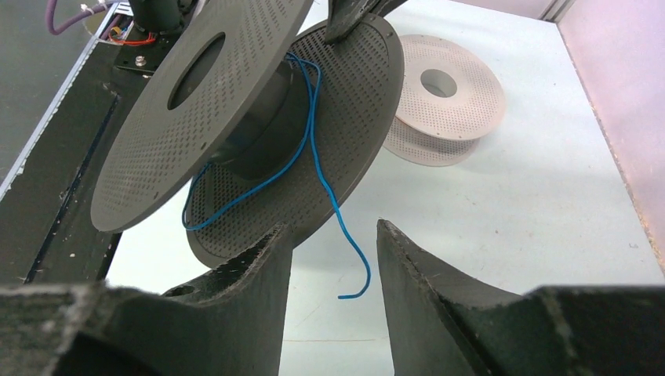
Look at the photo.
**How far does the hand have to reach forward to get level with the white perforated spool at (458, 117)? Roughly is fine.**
For the fingertips to be even with the white perforated spool at (458, 117), the arm must advance 28 cm.

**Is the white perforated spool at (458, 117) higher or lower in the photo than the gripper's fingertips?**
The white perforated spool at (458, 117) is higher in the photo.

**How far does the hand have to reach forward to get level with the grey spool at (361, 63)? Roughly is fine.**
For the fingertips to be even with the grey spool at (361, 63), the arm must advance 10 cm.

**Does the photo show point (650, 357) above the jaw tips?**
No.

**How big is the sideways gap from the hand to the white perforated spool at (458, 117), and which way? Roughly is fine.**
Centering the tool tip on the white perforated spool at (458, 117) calls for a sideways translation of 16 cm to the right.

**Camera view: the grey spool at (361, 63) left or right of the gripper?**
The grey spool at (361, 63) is positioned to the gripper's right.

